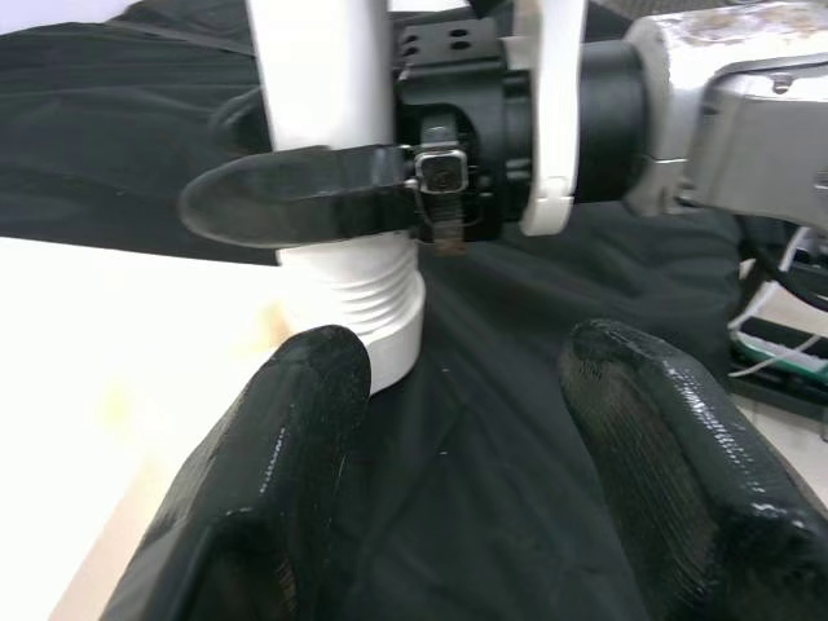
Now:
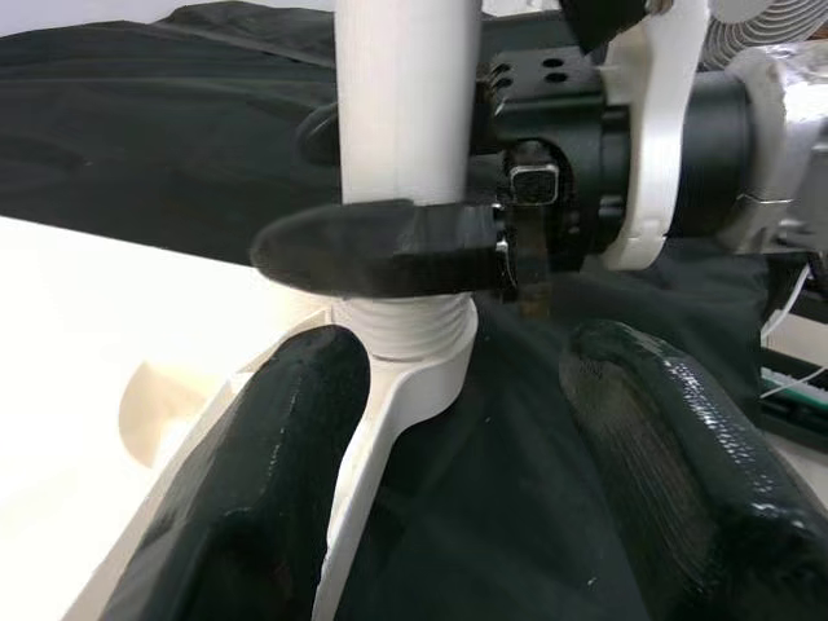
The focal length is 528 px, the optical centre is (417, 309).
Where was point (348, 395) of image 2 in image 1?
on the gripper
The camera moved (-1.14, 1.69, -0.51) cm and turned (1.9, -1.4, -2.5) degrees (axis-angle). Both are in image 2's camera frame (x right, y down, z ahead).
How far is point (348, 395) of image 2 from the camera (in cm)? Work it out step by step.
Match in image 1: it moves with the camera, so can't triangulate
Estimated depth ~ 8.8 cm
